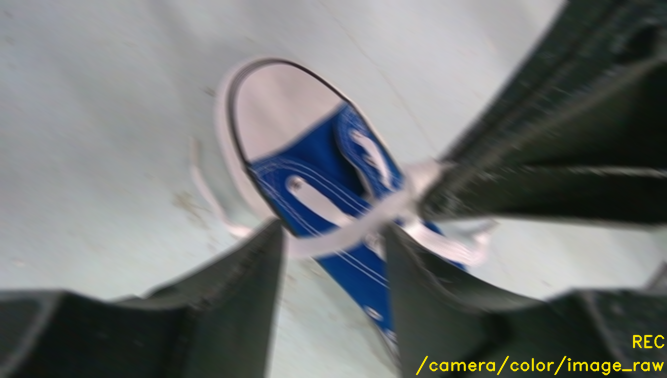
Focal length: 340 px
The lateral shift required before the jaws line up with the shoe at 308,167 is 0.012 meters left.
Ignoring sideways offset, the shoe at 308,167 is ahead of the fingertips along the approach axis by 0.040 meters.
